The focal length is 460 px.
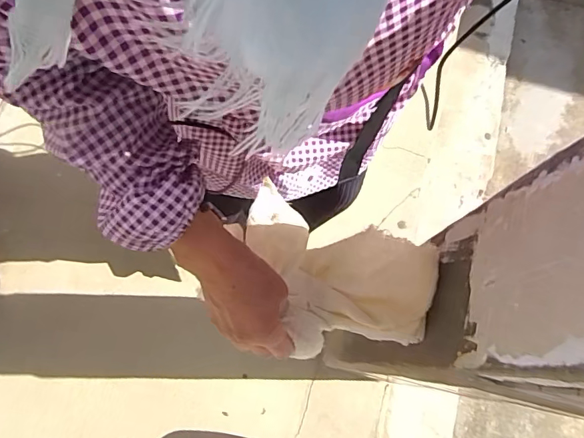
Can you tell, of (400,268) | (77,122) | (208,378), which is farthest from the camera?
(208,378)

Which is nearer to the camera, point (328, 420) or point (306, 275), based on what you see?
point (306, 275)

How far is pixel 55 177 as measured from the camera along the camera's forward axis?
4.068 ft

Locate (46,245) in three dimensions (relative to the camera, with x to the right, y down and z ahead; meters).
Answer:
(-0.662, 0.071, 1.190)

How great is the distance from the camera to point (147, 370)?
1180 millimetres

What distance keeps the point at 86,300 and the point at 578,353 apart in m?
1.205

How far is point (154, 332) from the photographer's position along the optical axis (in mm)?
1234

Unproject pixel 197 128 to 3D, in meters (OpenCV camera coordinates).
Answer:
(-0.111, -0.106, 0.530)

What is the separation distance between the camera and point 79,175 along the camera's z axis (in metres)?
1.253

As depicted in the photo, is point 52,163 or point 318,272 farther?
point 52,163

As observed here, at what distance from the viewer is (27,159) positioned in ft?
4.063

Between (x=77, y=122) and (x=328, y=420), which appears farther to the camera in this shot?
(x=328, y=420)

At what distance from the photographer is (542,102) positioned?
1.756 metres

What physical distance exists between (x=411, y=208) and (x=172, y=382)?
2.747 feet

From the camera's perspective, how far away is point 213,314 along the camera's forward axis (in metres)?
0.429

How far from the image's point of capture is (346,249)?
51.3 centimetres

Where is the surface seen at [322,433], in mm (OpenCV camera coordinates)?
(77, 547, 1167)

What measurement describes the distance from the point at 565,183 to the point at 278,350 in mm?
276

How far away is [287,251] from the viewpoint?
50.0cm

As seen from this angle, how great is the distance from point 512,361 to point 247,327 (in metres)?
0.211

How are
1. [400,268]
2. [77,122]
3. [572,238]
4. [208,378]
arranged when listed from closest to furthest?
[572,238] → [77,122] → [400,268] → [208,378]

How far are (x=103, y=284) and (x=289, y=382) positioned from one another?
55.5cm

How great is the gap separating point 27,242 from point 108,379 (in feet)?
1.400
